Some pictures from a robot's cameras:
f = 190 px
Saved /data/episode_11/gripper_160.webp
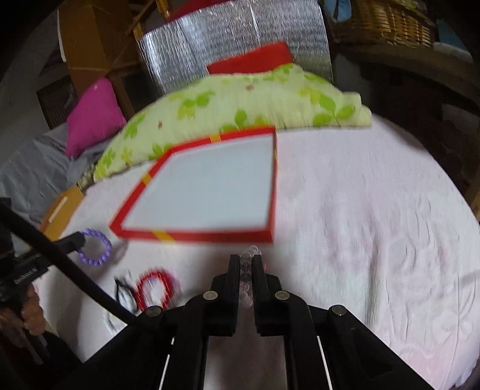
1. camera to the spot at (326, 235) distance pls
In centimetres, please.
19.2
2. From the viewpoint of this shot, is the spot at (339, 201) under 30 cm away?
yep
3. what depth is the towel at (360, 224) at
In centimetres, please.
18.9
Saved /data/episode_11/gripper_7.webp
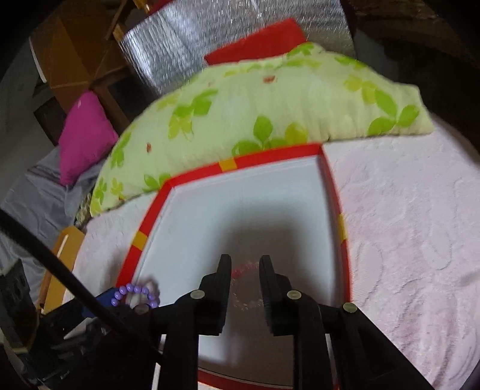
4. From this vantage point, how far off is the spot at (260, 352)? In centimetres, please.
12.1
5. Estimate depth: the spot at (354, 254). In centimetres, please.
14.6
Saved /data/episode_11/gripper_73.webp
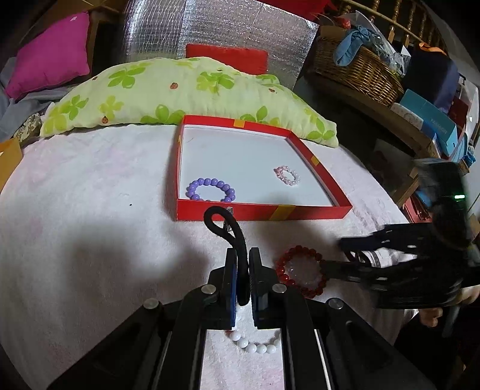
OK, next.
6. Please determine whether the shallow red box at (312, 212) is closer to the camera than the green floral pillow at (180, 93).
yep
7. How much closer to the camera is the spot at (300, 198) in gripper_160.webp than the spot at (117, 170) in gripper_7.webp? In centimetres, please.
11.8
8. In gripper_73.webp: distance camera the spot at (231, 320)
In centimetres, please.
6.7
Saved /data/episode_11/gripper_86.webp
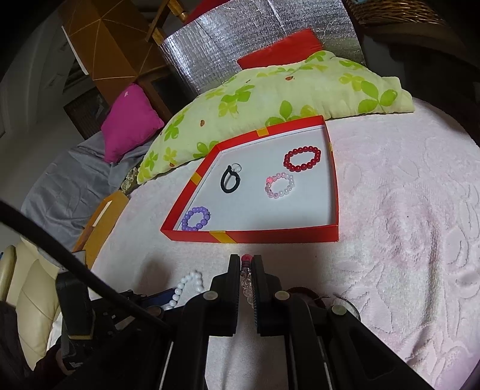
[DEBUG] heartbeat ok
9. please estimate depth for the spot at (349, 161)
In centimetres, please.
24.1
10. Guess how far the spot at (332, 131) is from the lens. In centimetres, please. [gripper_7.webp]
23.0
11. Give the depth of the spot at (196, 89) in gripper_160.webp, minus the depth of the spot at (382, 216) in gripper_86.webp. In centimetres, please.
31.8
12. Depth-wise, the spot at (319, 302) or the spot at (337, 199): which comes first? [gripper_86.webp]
spot at (319, 302)
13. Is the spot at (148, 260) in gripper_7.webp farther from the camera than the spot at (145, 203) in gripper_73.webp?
yep
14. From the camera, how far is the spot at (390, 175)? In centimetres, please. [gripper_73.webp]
67.6
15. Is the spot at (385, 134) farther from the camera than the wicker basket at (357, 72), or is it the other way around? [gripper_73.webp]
spot at (385, 134)
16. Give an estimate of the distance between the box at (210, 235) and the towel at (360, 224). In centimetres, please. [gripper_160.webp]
17.8
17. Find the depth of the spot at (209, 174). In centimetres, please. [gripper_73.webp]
26.3
